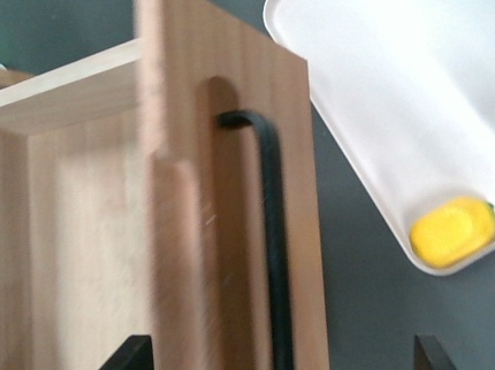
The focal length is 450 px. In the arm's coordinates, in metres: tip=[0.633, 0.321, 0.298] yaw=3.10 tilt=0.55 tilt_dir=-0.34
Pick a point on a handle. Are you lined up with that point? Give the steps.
Handle: pixel (236, 118)
Going straight down, the gripper lands at: (456, 254)
Offset right in the picture: about -0.050 m
Offset up in the picture: about 0.090 m
Picture right, in the arm's axes = (cos(yaw), sin(yaw)) = (cos(3.10), sin(3.10)) = (-0.999, 0.042)
Picture up, in the arm's axes = (-sin(yaw), cos(yaw)) = (-0.042, -0.999)
Move = offset right * picture right + offset up * picture up = -0.050 * (-0.999, 0.042) + 0.090 * (-0.042, -0.999) = (0.046, -0.092) m
Goal = tip + move = (0.633, 0.321) + (0.046, -0.092) = (0.679, 0.229) m
Distance to move = sqrt(0.046^2 + (-0.092)^2) = 0.103 m
Lined up (within 0.02 m)? 0.103 >= 0.02, so no
